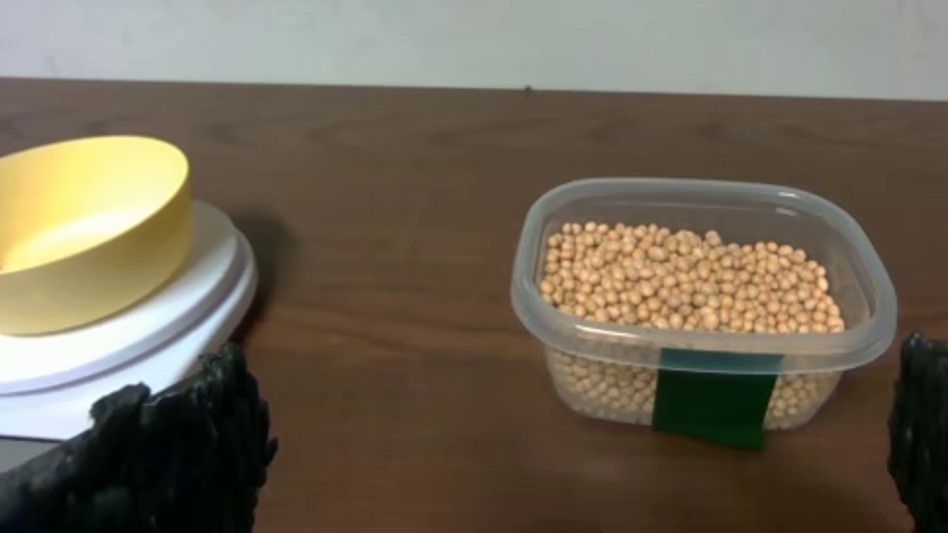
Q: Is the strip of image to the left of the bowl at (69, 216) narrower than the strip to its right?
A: Yes
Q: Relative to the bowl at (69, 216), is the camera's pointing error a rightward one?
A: Yes
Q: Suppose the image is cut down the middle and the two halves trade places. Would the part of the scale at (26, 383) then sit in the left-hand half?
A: No
